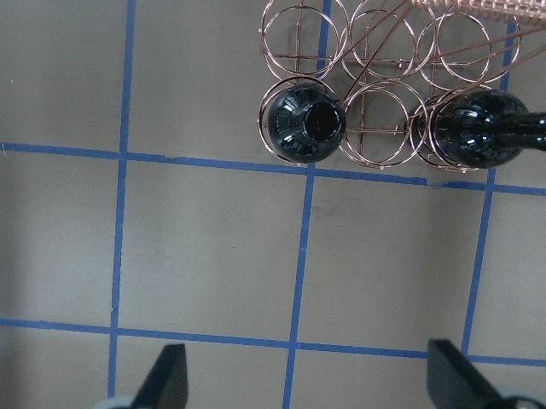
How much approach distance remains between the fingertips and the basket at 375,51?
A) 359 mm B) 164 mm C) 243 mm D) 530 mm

A

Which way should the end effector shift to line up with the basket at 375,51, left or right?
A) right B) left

A

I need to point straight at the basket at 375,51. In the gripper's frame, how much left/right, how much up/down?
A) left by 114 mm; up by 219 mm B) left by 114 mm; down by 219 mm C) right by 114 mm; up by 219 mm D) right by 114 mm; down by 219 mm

C

